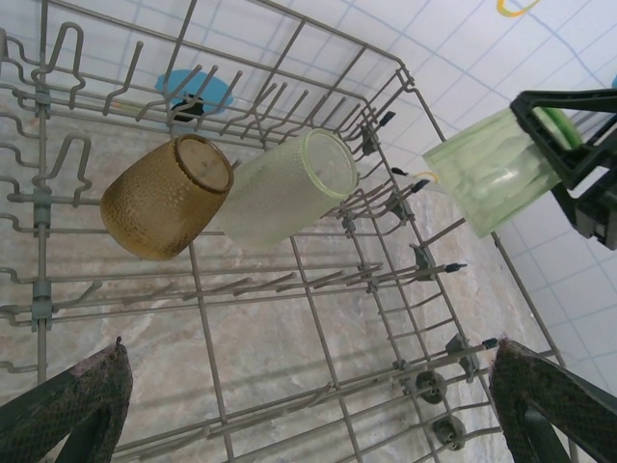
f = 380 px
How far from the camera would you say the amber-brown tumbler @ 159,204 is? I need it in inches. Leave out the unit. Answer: 9.9
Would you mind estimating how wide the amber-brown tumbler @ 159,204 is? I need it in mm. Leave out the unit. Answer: 66
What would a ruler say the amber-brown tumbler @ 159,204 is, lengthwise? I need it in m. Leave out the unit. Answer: 0.098
